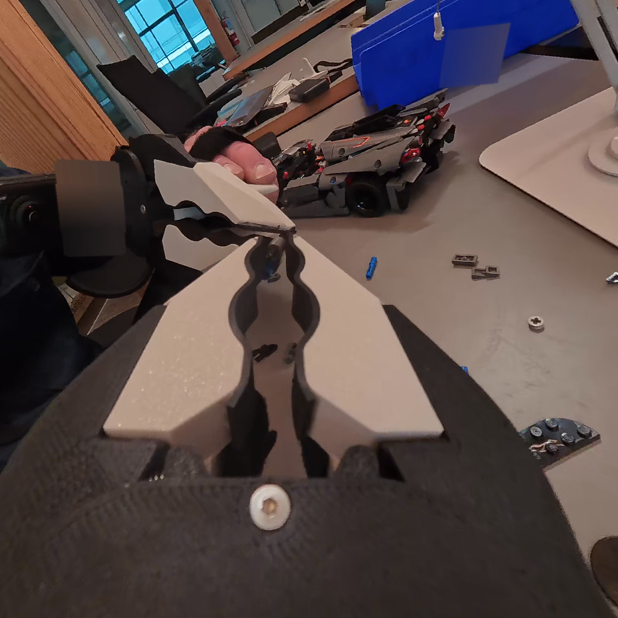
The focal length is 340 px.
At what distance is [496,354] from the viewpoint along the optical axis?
0.721ft

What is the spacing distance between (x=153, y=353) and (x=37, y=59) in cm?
82.3

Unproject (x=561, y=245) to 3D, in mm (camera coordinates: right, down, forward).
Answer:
(169, -47, 249)

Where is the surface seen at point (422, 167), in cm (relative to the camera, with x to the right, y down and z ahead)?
(10.5, -14.1, 32.7)

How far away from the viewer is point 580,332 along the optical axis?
0.686 ft

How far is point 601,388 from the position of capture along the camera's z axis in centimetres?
18.9

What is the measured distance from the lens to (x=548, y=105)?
1.198 feet

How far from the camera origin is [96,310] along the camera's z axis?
2311mm

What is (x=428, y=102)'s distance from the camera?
327mm

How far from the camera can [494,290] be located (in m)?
0.248

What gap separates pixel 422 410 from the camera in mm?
73

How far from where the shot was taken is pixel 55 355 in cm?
33.5

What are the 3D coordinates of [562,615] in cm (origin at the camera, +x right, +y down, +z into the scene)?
(2.9, 3.5, 4.9)
